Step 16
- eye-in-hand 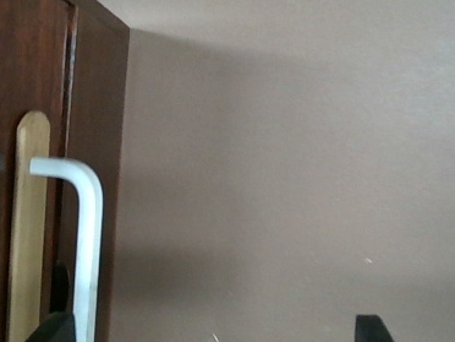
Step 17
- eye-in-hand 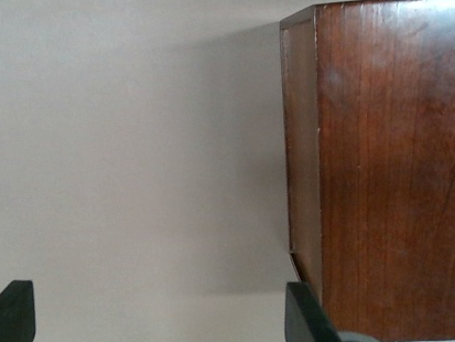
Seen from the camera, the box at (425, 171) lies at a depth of 42 cm.
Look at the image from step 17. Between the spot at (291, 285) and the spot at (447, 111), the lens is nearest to the spot at (291, 285).
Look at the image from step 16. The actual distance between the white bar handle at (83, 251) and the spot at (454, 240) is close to 28 cm.
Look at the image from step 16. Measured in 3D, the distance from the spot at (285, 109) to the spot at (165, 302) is 18 cm.
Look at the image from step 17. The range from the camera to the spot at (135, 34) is 58 cm.
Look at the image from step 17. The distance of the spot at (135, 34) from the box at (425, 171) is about 40 cm.
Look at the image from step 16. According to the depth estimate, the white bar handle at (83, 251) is 22 cm from the camera.
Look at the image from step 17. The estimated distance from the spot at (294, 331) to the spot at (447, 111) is 34 cm.
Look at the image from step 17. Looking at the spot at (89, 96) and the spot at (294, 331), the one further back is the spot at (89, 96).
